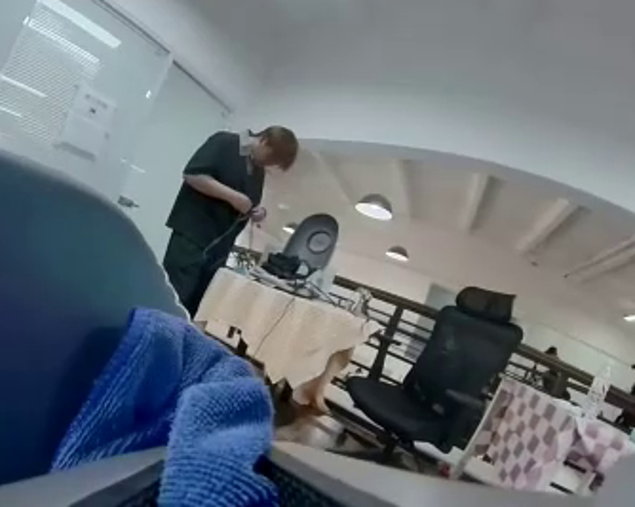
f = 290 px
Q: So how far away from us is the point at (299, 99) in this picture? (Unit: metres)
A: Approximately 2.91 m.
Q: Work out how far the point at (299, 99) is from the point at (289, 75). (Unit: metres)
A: approx 0.41 m
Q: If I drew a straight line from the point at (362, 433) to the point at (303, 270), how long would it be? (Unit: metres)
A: Approximately 1.30 m.
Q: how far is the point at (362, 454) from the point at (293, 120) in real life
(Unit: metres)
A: I get 2.87 m.
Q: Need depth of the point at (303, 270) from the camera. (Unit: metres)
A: 1.50 m or so.
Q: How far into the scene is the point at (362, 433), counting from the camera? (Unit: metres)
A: 1.85 m from the camera.
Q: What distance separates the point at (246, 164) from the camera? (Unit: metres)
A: Roughly 1.67 m.
